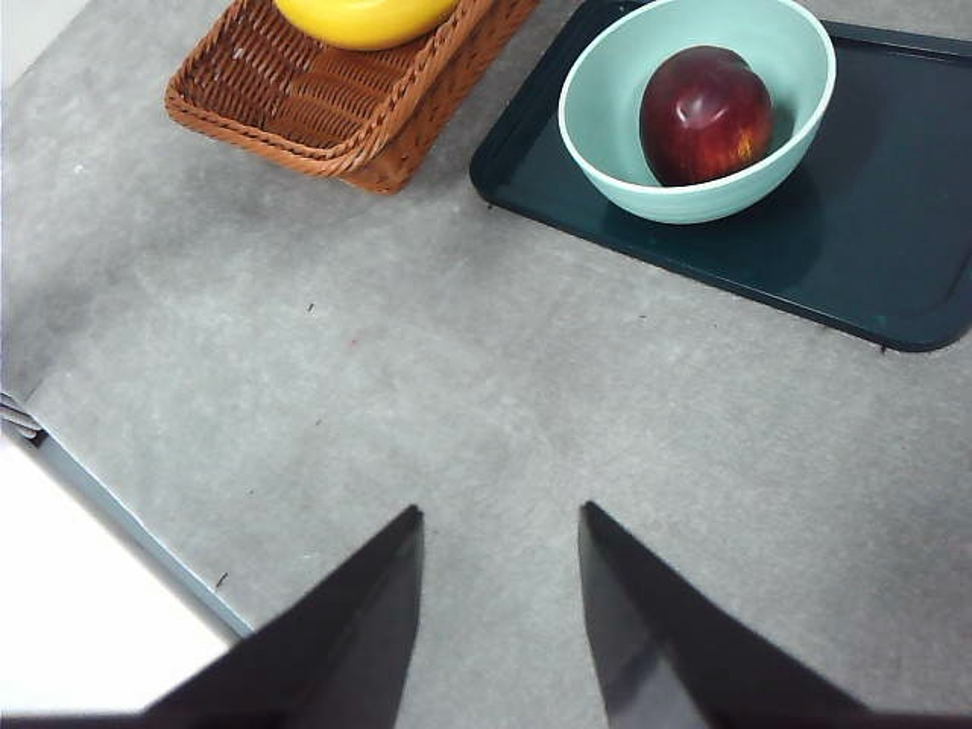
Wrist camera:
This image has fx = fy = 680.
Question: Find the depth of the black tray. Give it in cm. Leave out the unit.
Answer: 31.1

